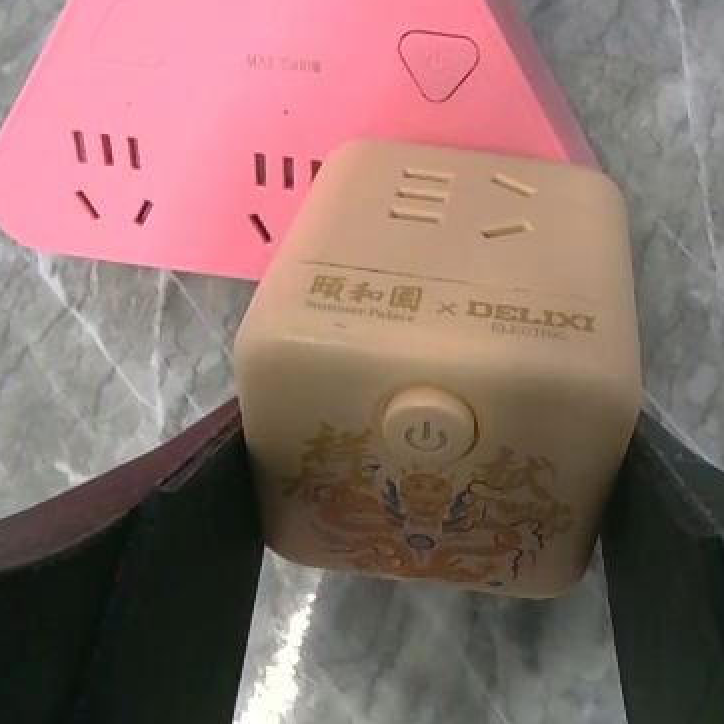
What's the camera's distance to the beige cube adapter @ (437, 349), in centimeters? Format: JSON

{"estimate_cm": 10.2}

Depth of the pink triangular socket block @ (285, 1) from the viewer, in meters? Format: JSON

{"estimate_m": 0.146}

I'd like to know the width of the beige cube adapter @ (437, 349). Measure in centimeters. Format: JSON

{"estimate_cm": 5.5}

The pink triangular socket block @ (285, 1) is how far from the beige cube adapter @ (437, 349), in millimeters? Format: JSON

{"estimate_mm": 83}

